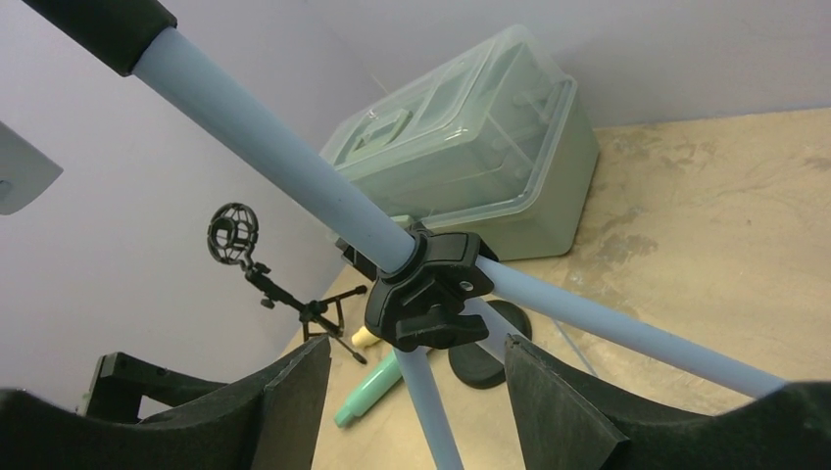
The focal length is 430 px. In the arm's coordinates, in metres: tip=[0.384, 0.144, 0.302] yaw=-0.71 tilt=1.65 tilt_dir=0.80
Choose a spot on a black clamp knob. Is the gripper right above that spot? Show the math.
Black clamp knob: at (419, 294)
Where the gripper would land: below the image
Offset right in the image ≈ -0.001 m
Offset up in the image ≈ 0.028 m
Image right, in the arm's axes = (cos(yaw), sin(yaw)) = (cos(-0.71), sin(-0.71)) = (0.758, -0.652)
Image up, in the arm's axes = (-sin(yaw), cos(yaw)) = (0.652, 0.758)
Move = offset right × image right + offset up × image up = -0.001 × (0.758, -0.652) + 0.028 × (0.652, 0.758) = (0.017, 0.022) m
Goal = tip + move = (0.384, 0.144) + (0.017, 0.022) = (0.401, 0.166) m
Distance to move = √(0.017² + 0.022²) = 0.028 m
Lined up (within 0.02 m)? 0.028 ≥ 0.02, so no
